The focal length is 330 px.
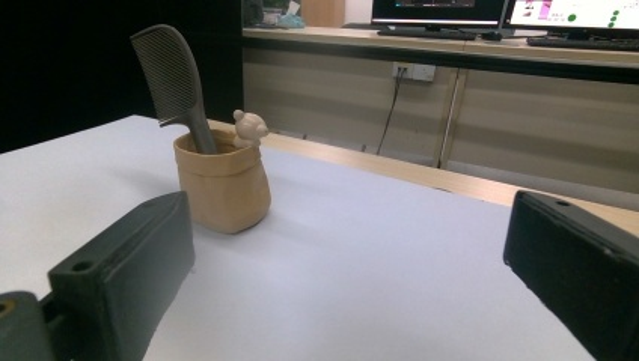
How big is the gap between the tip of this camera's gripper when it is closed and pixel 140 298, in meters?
0.07

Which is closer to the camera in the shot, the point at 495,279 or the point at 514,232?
the point at 514,232

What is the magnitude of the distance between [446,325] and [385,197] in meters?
0.17

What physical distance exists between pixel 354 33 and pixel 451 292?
152.0 cm

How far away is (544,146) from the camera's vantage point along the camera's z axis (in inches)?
49.90

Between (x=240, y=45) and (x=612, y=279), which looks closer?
(x=612, y=279)

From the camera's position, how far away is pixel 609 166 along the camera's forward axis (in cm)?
119.3

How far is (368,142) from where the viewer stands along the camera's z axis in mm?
1607

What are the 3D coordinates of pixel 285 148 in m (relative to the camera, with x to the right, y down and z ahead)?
(-0.055, -0.052, 0.541)

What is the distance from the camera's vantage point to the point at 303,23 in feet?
6.01

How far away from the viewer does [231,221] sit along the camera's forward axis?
11.45 inches

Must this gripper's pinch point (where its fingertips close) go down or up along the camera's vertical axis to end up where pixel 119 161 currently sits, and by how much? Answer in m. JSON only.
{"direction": "up", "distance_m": 0.031}

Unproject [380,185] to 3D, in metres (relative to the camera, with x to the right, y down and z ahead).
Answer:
(0.072, 0.007, 0.386)

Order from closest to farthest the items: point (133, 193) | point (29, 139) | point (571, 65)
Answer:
point (133, 193) < point (29, 139) < point (571, 65)

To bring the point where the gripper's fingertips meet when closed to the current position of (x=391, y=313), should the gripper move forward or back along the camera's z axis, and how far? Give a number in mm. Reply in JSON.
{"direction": "forward", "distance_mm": 114}

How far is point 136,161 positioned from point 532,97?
1341mm

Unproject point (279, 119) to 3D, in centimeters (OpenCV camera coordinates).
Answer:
(-21.4, -32.8, 177.9)

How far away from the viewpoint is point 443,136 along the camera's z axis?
142.7 cm

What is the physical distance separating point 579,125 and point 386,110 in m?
0.72

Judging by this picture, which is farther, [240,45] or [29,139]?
[240,45]

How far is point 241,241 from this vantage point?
29.3cm

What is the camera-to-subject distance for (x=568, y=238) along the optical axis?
0.230 ft

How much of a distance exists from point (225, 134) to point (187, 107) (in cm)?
4.3

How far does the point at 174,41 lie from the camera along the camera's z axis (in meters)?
0.32

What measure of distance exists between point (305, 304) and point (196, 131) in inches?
7.30

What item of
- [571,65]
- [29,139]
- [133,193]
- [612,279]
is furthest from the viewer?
[571,65]

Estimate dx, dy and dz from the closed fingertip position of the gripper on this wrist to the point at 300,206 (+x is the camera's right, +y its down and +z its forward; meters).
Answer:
(-0.028, 0.022, 0.233)
